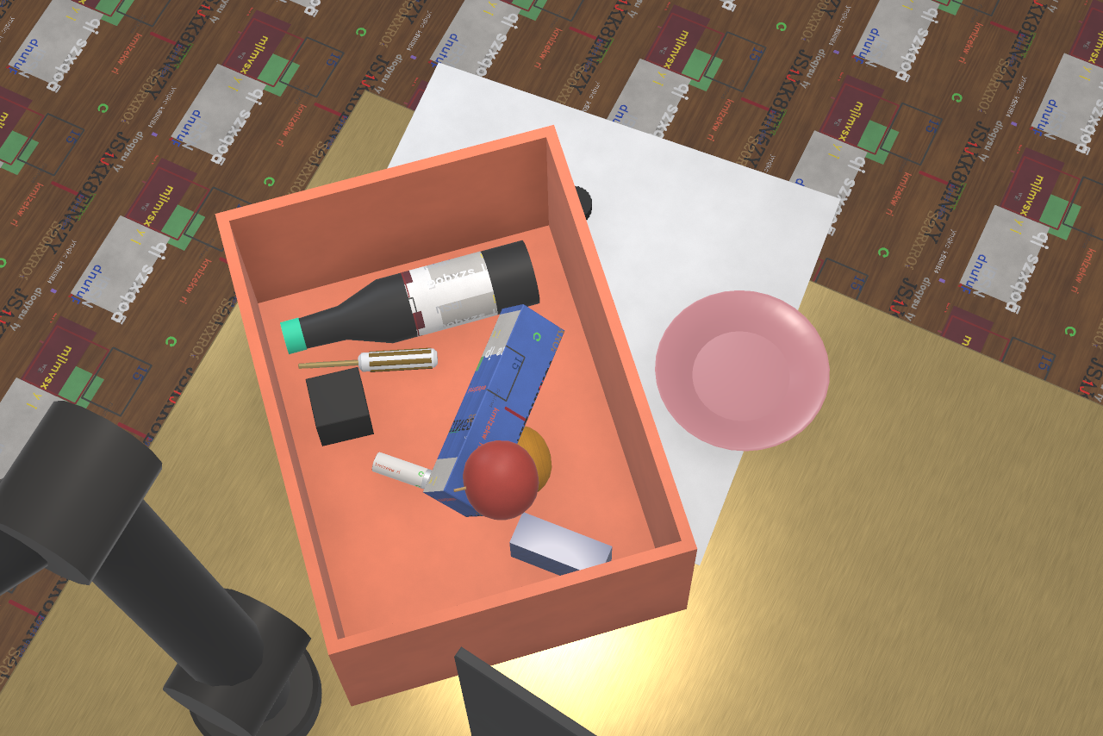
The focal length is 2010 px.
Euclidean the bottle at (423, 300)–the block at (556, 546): 0.25 meters.
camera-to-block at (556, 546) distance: 1.72 meters.
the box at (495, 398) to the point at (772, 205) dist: 0.37 meters.
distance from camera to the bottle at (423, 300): 1.79 meters.
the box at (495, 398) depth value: 1.70 meters.
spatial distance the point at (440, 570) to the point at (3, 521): 0.55 meters.
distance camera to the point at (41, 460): 1.29 meters.
